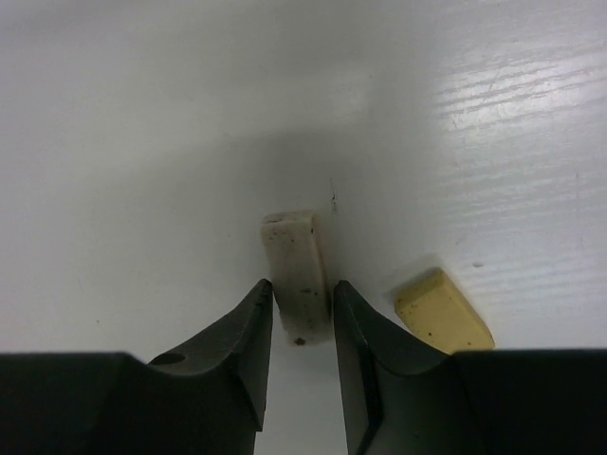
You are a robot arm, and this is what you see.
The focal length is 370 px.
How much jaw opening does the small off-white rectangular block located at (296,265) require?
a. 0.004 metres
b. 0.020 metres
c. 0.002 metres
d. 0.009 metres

b.

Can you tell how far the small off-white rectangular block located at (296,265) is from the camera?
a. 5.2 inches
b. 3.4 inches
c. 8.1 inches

a.

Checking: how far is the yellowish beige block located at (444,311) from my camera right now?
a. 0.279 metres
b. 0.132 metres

b.

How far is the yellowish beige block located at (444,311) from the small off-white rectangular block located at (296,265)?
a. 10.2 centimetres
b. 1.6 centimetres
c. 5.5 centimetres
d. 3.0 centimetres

c.

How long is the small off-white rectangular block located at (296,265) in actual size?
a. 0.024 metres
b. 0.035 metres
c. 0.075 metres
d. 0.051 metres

d.

